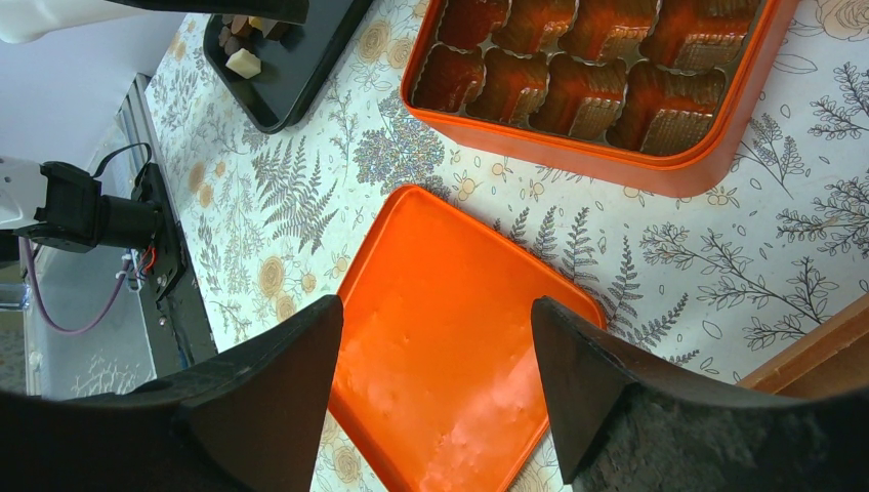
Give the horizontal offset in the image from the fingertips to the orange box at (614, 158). 81 mm right
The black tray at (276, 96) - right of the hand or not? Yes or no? no
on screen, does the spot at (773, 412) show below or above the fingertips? below
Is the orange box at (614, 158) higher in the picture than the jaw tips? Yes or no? yes
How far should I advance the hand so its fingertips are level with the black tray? around 341 mm
